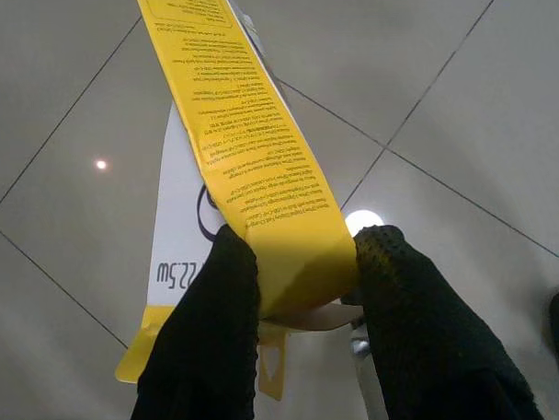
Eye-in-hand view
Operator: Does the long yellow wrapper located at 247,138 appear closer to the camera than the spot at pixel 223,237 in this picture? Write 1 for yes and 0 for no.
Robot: 0
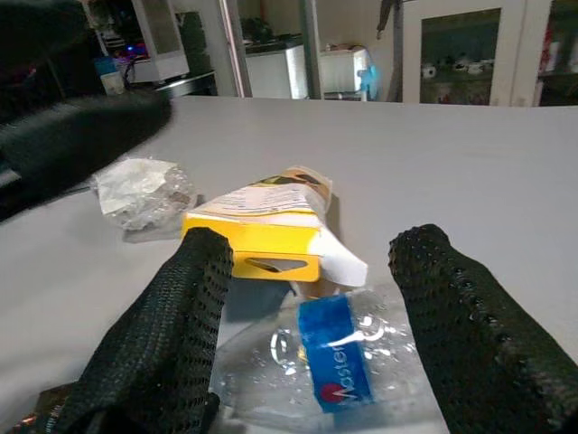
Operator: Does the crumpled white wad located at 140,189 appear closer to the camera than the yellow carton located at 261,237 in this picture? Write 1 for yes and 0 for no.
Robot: 0
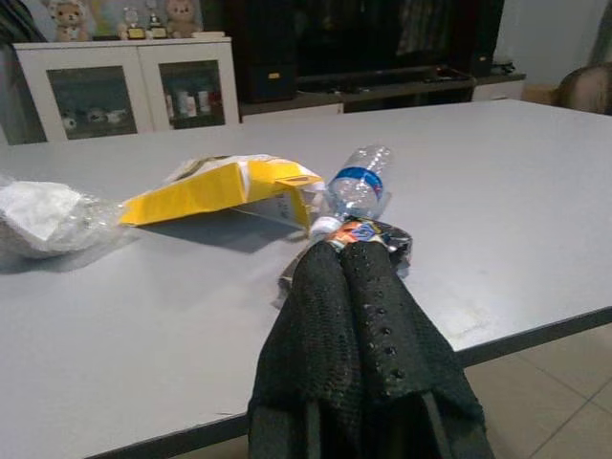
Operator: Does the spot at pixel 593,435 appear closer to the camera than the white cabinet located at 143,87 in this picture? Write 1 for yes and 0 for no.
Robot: 1
